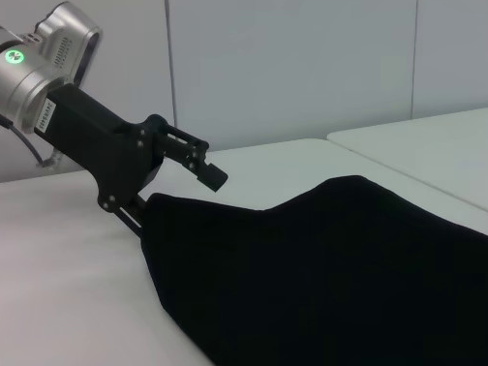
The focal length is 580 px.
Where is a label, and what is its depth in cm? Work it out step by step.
Position in the image: (48, 106)
Edge pixels: (40, 130), (51, 101)
Apparent size = sqrt((51 - 40)^2 + (130 - 101)^2) = 31 px
Real size: about 2.7 cm
Depth = focal length * real size / apparent size = 580 * 2.7 / 31 = 50.5 cm
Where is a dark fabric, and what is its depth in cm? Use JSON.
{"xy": [345, 274], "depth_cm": 45.2}
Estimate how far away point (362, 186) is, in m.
0.600
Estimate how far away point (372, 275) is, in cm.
45.0
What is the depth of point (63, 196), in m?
0.637
